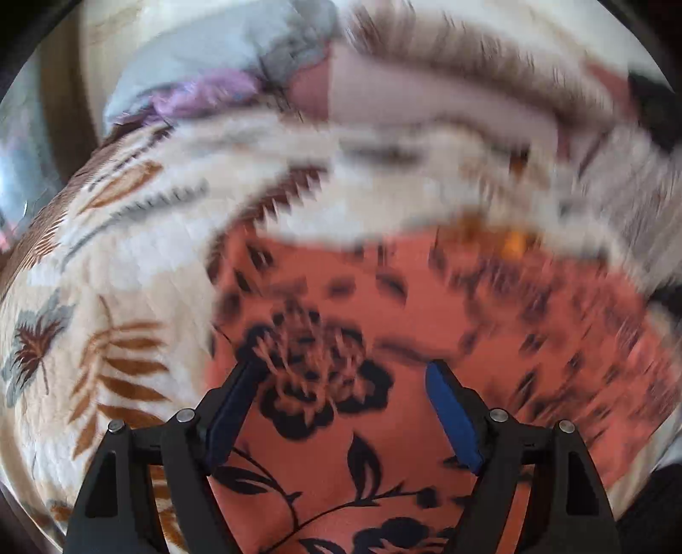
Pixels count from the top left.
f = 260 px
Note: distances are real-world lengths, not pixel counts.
the spot at pixel x=373, y=500–the spot at pixel x=383, y=465 distance: 1.7 cm
range to the spot at pixel x=229, y=291: 13.9 cm
the spot at pixel x=327, y=360 range from camera: 12.9 cm
more distant of the spot at pixel x=373, y=500 / the spot at pixel x=451, y=326: The spot at pixel x=451, y=326
the spot at pixel x=414, y=96 → the spot at pixel x=327, y=360 length: 54.8 cm
the spot at pixel x=414, y=96 range from camera: 41.4 cm
depth reading for the spot at pixel x=383, y=465: 9.5 cm
distance between the spot at pixel x=229, y=291 and the spot at pixel x=363, y=420: 9.9 cm
